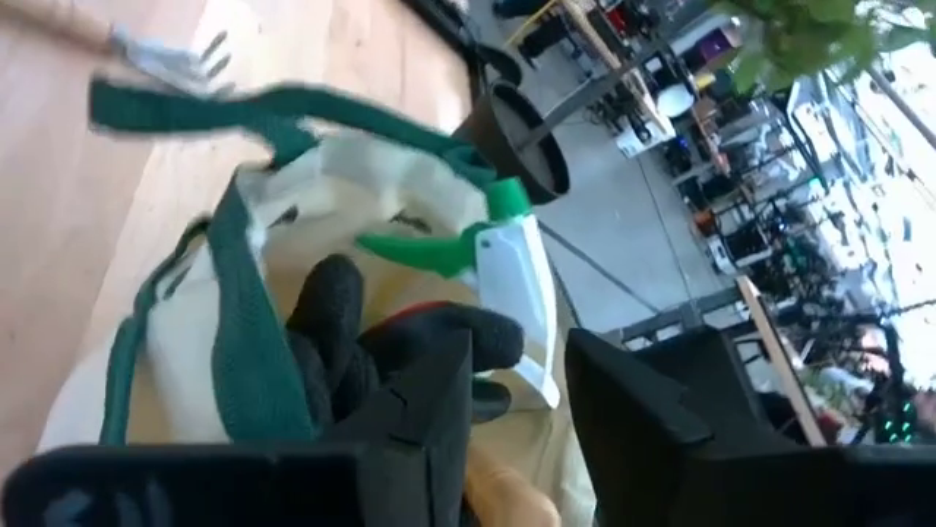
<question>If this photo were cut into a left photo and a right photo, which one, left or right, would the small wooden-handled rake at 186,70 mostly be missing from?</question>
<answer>right</answer>
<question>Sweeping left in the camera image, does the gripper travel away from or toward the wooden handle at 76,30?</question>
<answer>toward</answer>
